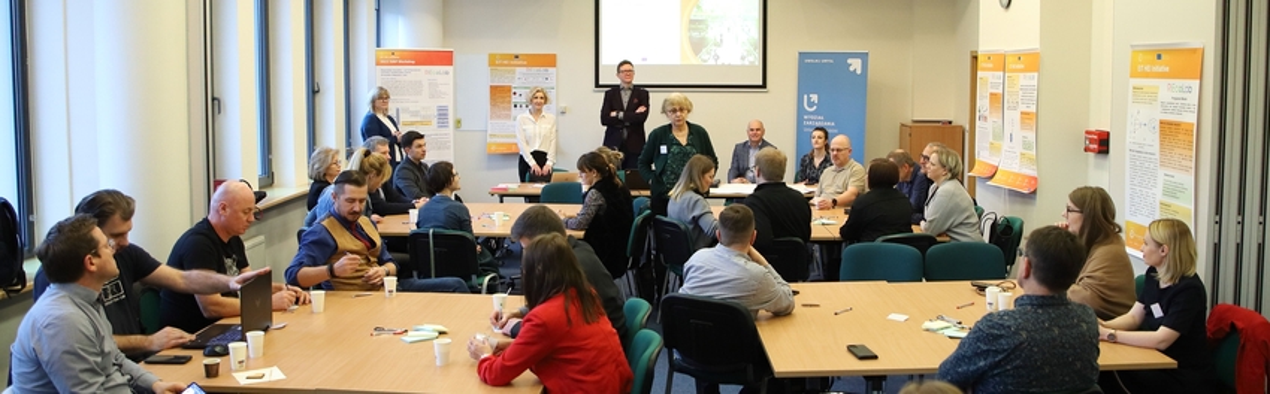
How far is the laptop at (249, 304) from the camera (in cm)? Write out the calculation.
Opposite edges: (191, 349), (270, 271)
Real size ≈ 41.8 cm
Apparent size = √((270 − 191)² + (349 − 271)²) = 111 px
Focal length ≈ 1080 px
Depth = focal length × real size ÷ apparent size = 1080 × 41.8 ÷ 111 = 406.7 cm
